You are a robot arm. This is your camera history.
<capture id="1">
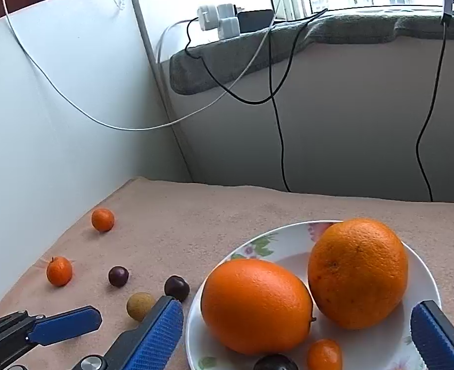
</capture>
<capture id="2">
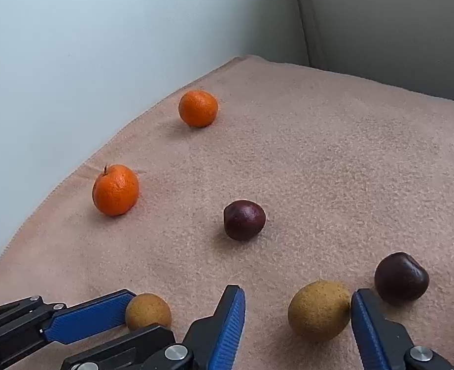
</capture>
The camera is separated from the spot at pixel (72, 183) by 0.294 m.
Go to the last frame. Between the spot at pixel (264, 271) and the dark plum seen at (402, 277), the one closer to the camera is the dark plum seen at (402, 277).
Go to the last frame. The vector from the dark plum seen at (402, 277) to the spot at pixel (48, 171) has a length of 0.321 m.
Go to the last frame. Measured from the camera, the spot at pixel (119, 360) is 0.106 m away.
